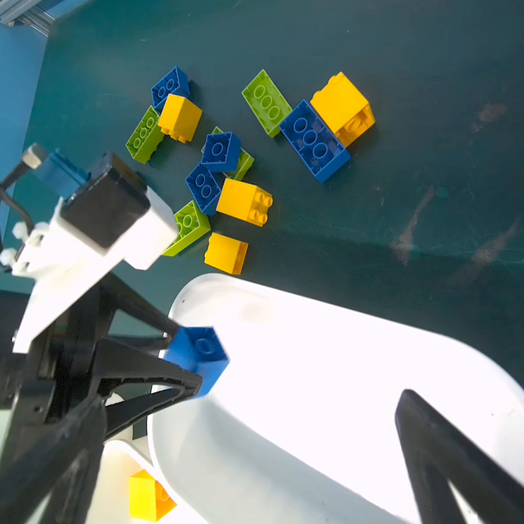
<question>Would choosing the yellow brick @ (x=339, y=102) be an error if the request was for whichever of the yellow brick @ (x=339, y=102) and the small green brick @ (x=144, y=140) is further left in the image?</question>
<answer>Yes.</answer>
<question>If this scene were split into depth-ordered layers for compositing, would the layer for the blue studded plastic brick @ (x=316, y=144) sit above the layer for the small green brick @ (x=144, y=140)?</question>
<answer>Yes.</answer>
<question>To turn away from the small green brick @ (x=144, y=140), should the wrist camera pan right or left?</question>
<answer>Right.</answer>
<question>Would it be correct to say the small green brick @ (x=144, y=140) sits farther from the lens than the blue studded plastic brick @ (x=316, y=144)?</question>
<answer>Yes.</answer>
